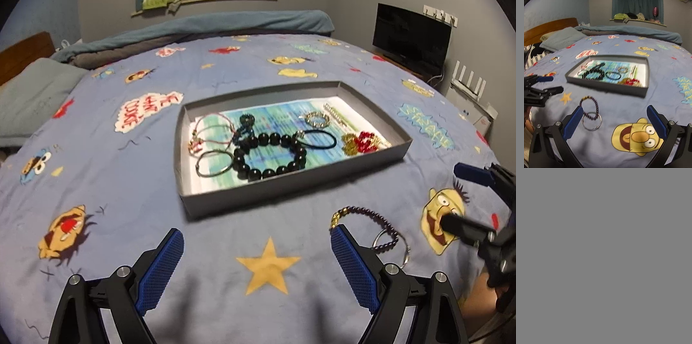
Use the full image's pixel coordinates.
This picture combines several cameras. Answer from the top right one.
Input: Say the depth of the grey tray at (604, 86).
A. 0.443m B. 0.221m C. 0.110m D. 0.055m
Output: B
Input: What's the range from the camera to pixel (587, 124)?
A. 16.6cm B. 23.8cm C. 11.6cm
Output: A
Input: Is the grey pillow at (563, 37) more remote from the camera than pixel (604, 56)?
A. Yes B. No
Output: A
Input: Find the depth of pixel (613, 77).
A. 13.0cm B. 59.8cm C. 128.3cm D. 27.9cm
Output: D
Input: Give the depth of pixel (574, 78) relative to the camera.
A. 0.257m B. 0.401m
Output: A
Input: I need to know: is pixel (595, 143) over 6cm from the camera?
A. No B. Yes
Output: B
